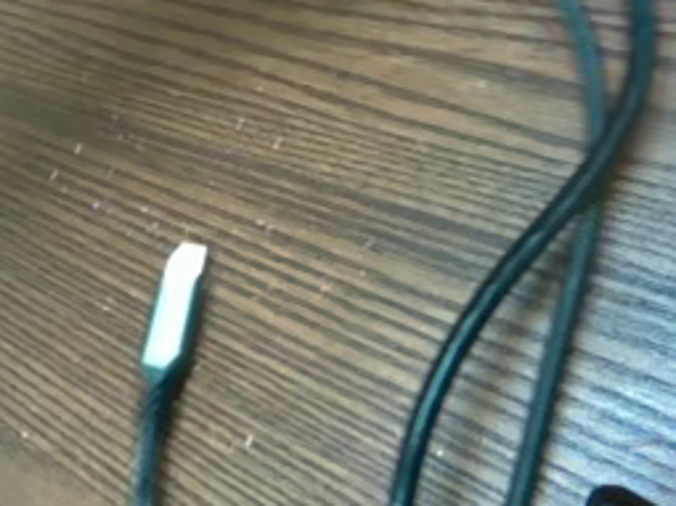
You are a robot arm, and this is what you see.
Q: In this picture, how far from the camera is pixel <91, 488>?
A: 0.210m
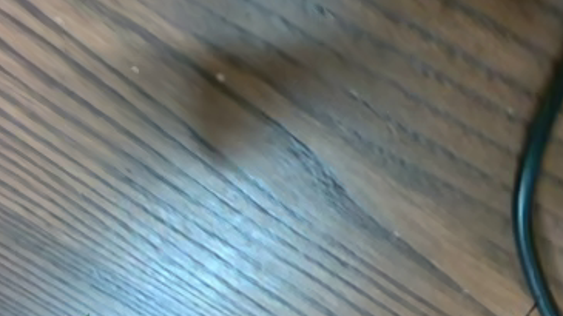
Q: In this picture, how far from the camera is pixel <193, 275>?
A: 0.139m
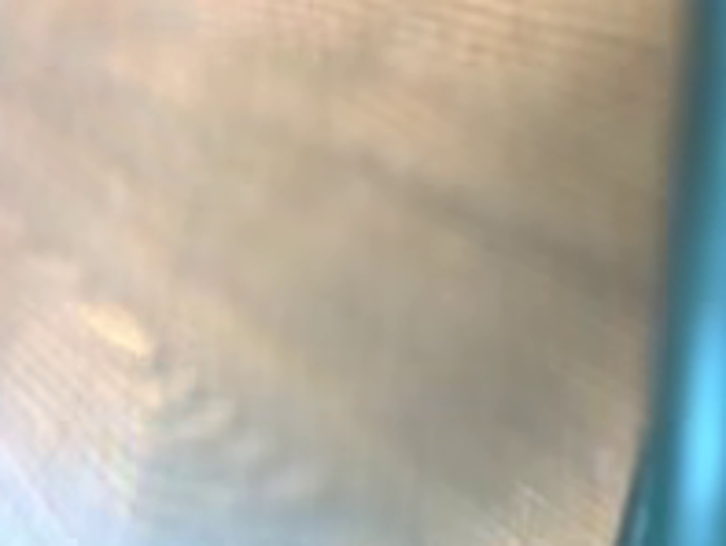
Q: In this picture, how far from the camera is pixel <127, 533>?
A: 0.435m
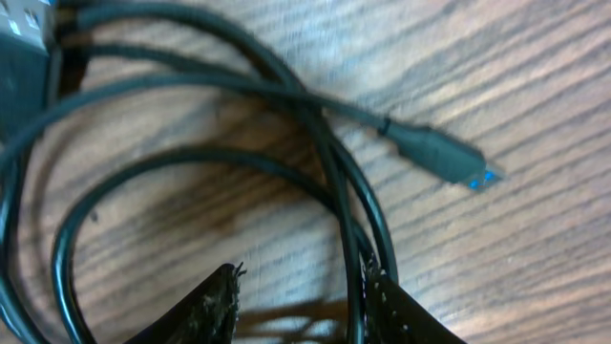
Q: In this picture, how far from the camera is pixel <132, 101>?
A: 0.103m
